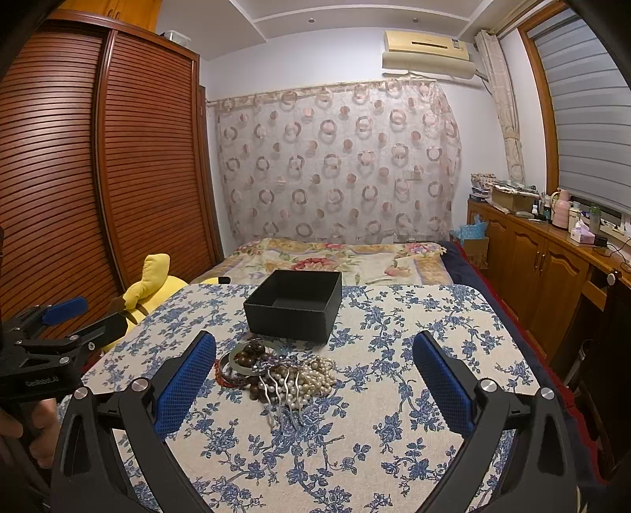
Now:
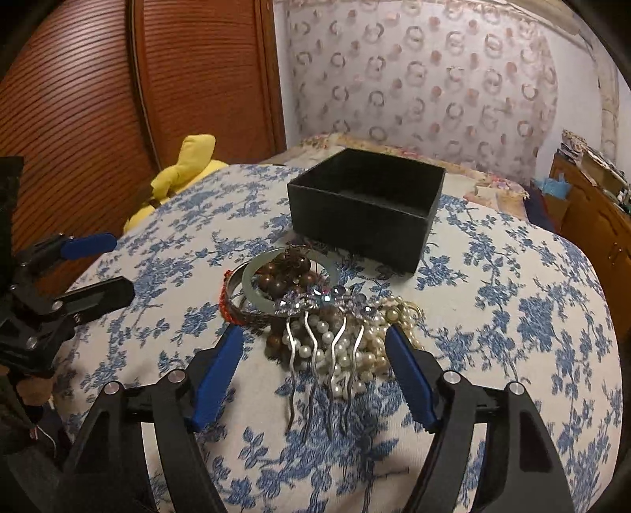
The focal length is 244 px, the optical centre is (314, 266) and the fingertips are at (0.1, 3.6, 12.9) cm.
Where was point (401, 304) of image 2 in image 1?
[318, 359]
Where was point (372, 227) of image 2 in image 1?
[294, 322]
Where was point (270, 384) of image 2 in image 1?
[257, 411]
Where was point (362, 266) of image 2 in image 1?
[295, 345]
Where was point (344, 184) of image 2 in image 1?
[276, 295]
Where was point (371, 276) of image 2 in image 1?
[301, 349]
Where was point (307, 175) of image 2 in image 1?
[252, 295]
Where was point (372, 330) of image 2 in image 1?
[303, 372]
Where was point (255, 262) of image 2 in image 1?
[232, 352]
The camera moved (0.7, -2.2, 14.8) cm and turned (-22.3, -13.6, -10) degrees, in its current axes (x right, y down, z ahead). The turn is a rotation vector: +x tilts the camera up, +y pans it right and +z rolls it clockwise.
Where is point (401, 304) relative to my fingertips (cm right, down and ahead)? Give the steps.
In image 1: (318, 359)
Lens distortion: too large to triangulate
Depth ≈ 16.0 cm
Right of the camera ≈ 6.1 cm
Down from the camera ≈ 2.6 cm
Offset = (right, down, depth) − fingertips = (6.1, 2.6, 16.0) − (0.1, 3.6, 12.9) = (6.0, -1.0, 3.1) cm
Would closing now pinch that exact spot? no
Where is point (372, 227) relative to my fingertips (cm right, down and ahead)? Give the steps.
In image 1: (294, 322)
Lens distortion: too large to triangulate
Depth ≈ 18.9 cm
Right of the camera = (x − centre x) × depth / focal length = (372 − 314) × 18.9 / 244 = 4.5 cm
Down from the camera = (y − centre y) × depth / focal length = (227 − 266) × 18.9 / 244 = -3.0 cm
Offset = (right, down, depth) − fingertips = (4.5, -3.0, 18.9) − (0.1, 3.6, 12.9) = (4.4, -6.6, 6.0) cm
Would closing now pinch that exact spot? no
